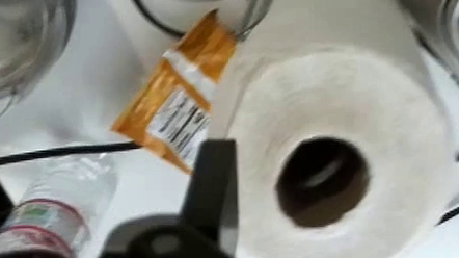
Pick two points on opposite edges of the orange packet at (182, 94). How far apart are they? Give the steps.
True size ≈ 12.0 cm
Endpoints: (150, 150), (222, 26)
Size in the image = √((222 − 150)² + (150 − 26)²) = 143 px
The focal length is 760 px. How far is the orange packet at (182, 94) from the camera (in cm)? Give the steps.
Depth = focal length × true size / size in the image = 760 × 12.0 / 143 = 63.8 cm
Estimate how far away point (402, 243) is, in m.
0.347
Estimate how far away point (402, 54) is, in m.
0.342
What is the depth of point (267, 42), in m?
0.350
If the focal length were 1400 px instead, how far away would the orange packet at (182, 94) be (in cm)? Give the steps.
Depth = focal length × true size / size in the image = 1400 × 12.0 / 143 = 117.5 cm
